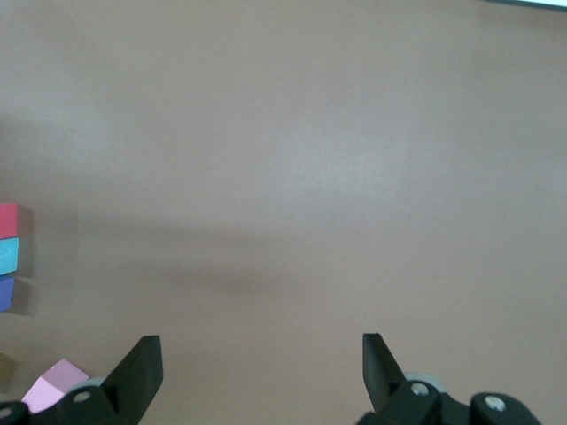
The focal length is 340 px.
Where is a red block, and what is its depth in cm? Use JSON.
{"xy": [9, 210], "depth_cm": 60.0}
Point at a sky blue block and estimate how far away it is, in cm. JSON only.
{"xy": [9, 245], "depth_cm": 59.6}
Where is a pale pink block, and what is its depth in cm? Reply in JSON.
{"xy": [51, 385], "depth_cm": 57.1}
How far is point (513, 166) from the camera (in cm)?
61.1
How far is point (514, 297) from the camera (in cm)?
62.6
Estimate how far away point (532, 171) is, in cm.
61.2
